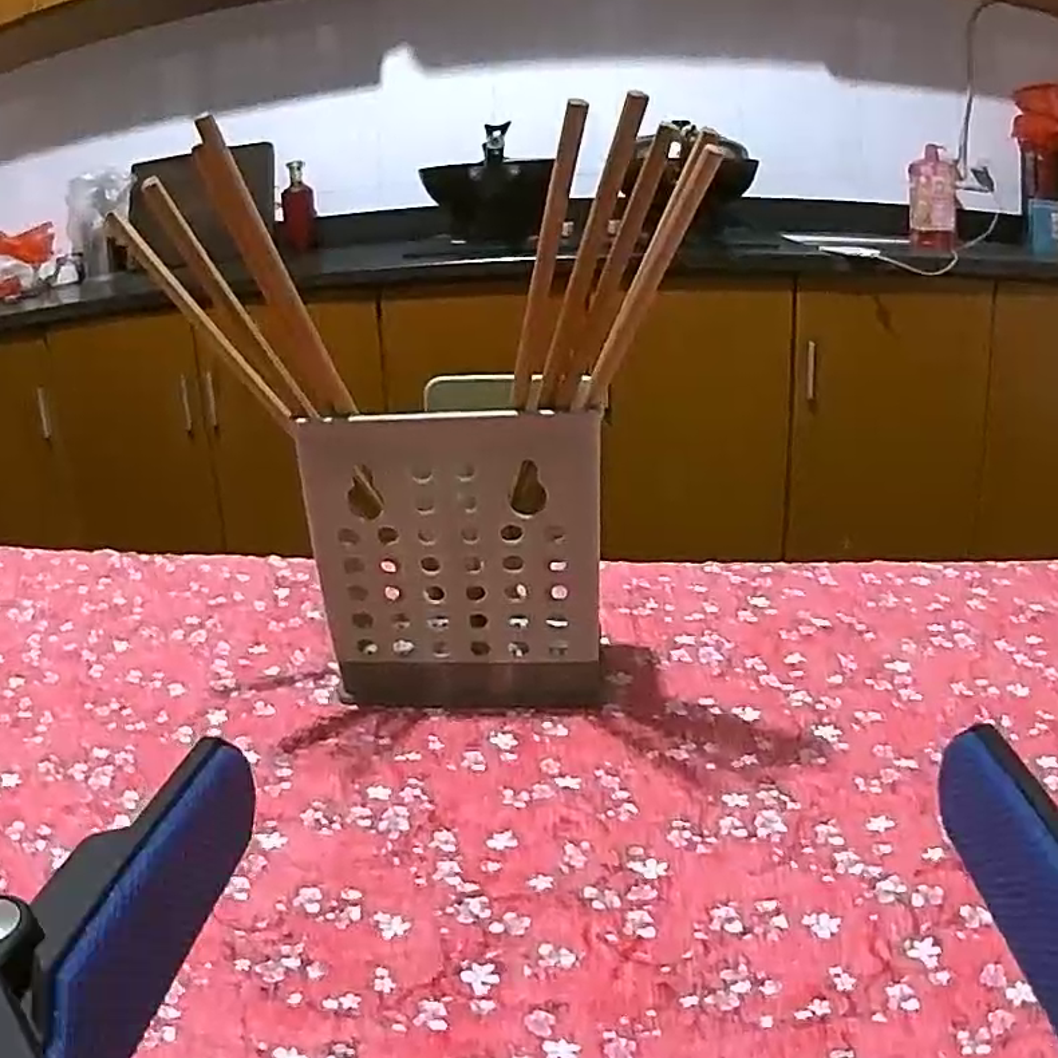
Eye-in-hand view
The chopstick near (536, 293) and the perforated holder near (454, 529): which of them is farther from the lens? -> the perforated holder
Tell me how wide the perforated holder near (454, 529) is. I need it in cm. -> 12.7 cm
